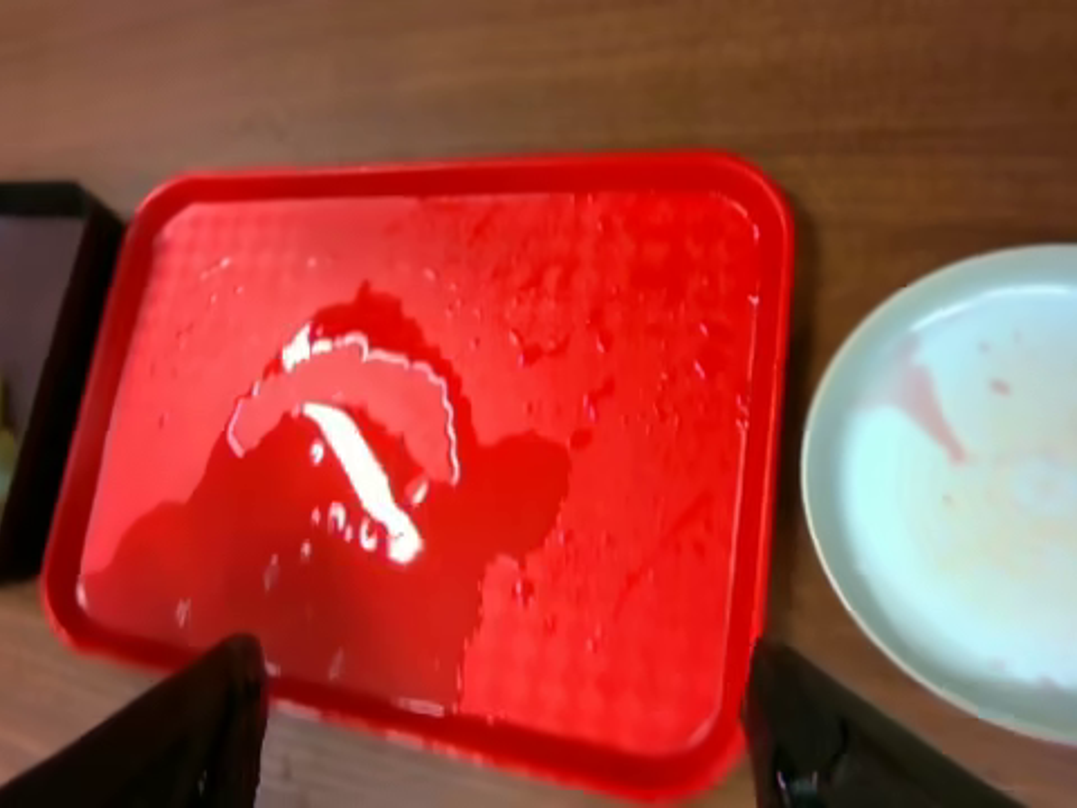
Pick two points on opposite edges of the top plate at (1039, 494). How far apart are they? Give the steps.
Actual span ~ 18.2 cm
Edges: (1015, 250), (1015, 730)
Span in the image = 730 - 250 = 480 px
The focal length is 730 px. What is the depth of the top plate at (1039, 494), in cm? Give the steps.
Depth = focal length * actual span / span in the image = 730 * 18.2 / 480 = 27.7 cm
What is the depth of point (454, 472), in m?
0.376
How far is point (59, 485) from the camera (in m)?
0.449
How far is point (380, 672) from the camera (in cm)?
36.6
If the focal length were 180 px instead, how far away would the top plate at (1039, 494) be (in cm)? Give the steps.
Depth = focal length * actual span / span in the image = 180 * 18.2 / 480 = 6.8 cm
